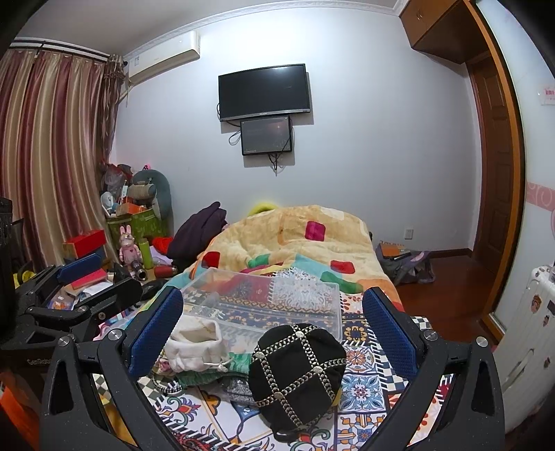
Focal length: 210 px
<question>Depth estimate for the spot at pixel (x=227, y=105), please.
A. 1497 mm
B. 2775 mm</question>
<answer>A. 1497 mm</answer>
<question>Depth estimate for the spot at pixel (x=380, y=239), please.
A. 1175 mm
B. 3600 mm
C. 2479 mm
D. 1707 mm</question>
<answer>D. 1707 mm</answer>
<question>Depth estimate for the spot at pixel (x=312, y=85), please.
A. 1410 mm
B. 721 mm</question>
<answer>A. 1410 mm</answer>
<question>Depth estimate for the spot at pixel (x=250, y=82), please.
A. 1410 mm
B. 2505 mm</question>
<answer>A. 1410 mm</answer>
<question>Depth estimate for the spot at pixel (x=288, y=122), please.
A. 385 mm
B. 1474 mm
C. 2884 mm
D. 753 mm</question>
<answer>B. 1474 mm</answer>
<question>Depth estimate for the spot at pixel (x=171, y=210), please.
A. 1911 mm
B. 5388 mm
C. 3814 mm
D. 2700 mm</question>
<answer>A. 1911 mm</answer>
